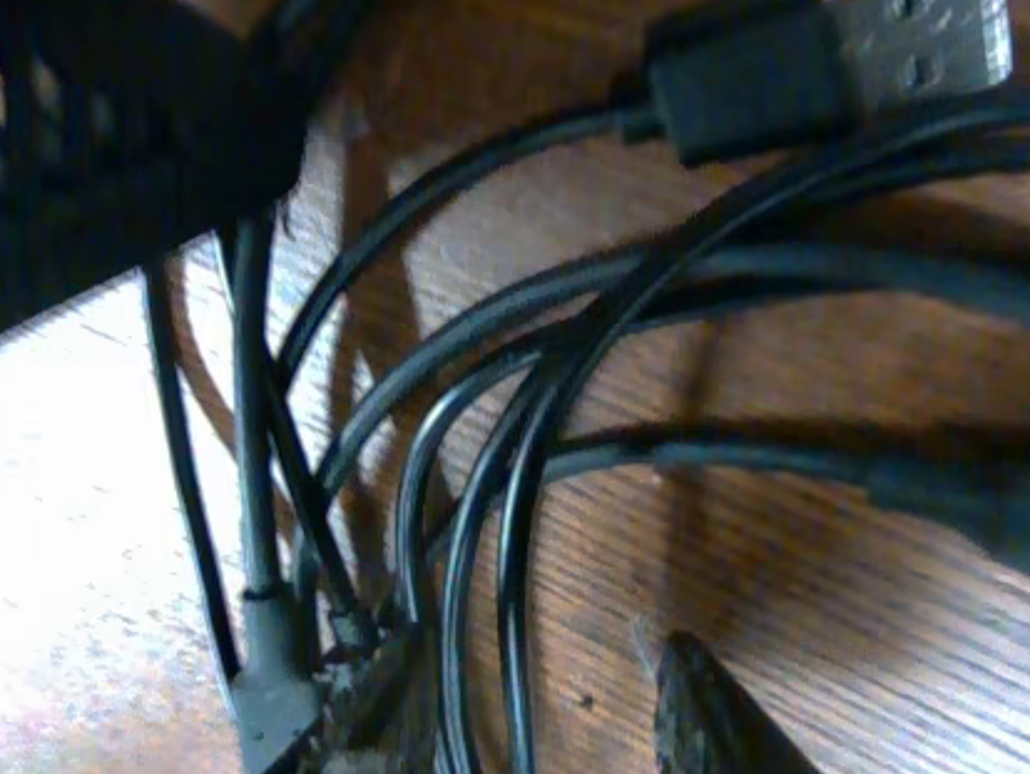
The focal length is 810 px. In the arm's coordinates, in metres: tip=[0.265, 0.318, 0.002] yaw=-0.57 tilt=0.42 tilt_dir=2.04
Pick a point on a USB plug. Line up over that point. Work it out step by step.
USB plug: pixel (777, 63)
Where the gripper would land: (581, 623)
Error right in the picture ≈ 0.022 m
Error up in the picture ≈ 0.066 m
Picture right, in the arm's axes = (cos(yaw), sin(yaw)) = (cos(-0.57), sin(-0.57)) = (0.842, -0.540)
Picture up, in the arm's axes = (-sin(yaw), cos(yaw)) = (0.540, 0.842)
Move = error right × picture right + error up × picture up = 0.022 × (0.842, -0.540) + 0.066 × (0.540, 0.842) = (0.054, 0.044) m
Goal = tip + move = (0.265, 0.318) + (0.054, 0.044) = (0.319, 0.362) m
Length of the move = √(0.054² + 0.044²) = 0.070 m
Lined up before the move (within 0.02 m)? 0.070 ≥ 0.02, so no
